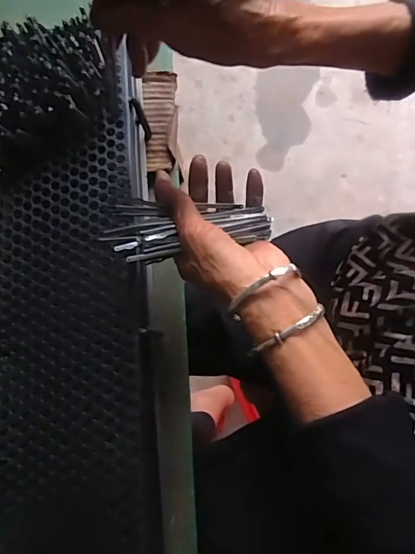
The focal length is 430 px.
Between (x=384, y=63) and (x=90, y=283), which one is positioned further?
(x=90, y=283)

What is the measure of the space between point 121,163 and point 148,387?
0.197 metres

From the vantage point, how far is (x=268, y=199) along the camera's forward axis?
105.5 cm

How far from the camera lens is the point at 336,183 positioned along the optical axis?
1070mm

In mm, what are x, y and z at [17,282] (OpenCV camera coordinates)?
(-167, 4, 377)

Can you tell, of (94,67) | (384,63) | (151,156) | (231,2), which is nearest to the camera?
(231,2)

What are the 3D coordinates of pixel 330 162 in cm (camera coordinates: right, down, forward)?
(30.7, -28.9, 107.0)

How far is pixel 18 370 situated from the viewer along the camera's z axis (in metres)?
0.363

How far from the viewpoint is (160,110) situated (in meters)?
0.472

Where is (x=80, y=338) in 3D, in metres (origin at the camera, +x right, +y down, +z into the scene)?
(-0.108, 0.050, 0.368)

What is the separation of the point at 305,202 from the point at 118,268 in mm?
786

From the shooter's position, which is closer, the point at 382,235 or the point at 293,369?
the point at 293,369

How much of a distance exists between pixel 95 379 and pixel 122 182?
17.2 centimetres

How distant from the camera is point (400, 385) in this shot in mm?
335

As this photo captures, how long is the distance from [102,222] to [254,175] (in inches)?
5.53

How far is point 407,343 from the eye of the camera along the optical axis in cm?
32.9

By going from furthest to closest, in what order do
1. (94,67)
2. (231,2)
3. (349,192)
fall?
(349,192), (94,67), (231,2)

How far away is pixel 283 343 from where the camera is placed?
0.281 m

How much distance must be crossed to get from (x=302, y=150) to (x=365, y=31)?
0.799 metres

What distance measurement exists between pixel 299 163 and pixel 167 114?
661 mm

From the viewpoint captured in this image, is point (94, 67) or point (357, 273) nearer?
point (94, 67)

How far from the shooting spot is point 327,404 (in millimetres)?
273

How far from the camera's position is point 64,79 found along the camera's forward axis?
35.7cm
